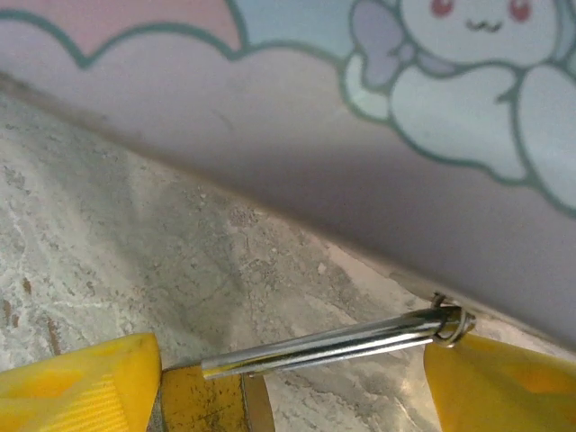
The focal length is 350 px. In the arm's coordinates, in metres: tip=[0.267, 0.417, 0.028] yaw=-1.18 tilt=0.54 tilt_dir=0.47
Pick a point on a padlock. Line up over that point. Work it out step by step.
Padlock: at (205, 401)
Spot straight below the gripper: (293, 349)
Offset right in the picture ≈ -0.022 m
Offset up in the picture ≈ -0.011 m
Picture right, in the arm's axes = (cos(yaw), sin(yaw)) = (cos(-1.18), sin(-1.18)) = (0.381, -0.925)
Picture up, in the arm's axes = (-sin(yaw), cos(yaw)) = (0.925, 0.381)
Move = offset right × picture right + offset up × picture up = -0.022 × (0.381, -0.925) + (-0.011) × (0.925, 0.381) = (-0.019, 0.016) m
Target = tip + move = (0.267, 0.417) + (-0.019, 0.016) = (0.248, 0.433) m
Distance to move = √((-0.019)² + 0.016²) = 0.025 m
Lined up already (within 0.02 m)? 0.025 ≥ 0.02, so no
